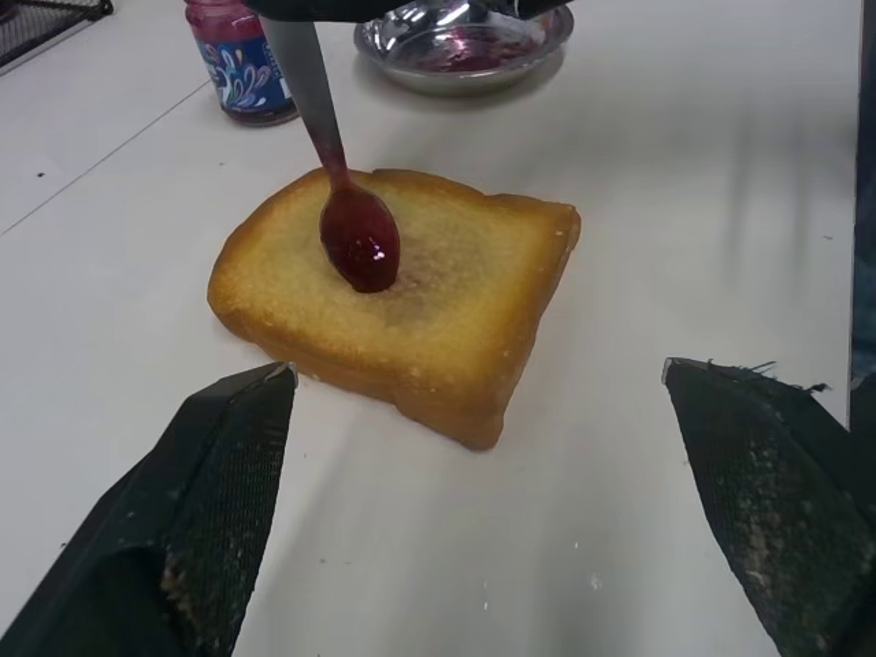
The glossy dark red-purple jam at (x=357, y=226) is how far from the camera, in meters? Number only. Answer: 0.201
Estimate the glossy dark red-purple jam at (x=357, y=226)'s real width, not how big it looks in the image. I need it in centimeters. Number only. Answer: 2.8
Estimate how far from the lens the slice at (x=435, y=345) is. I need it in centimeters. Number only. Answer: 19.2
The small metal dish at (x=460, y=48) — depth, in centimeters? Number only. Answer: 36.4
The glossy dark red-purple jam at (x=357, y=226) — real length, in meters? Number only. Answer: 0.042
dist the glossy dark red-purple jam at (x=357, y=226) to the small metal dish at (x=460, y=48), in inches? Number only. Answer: 9.1
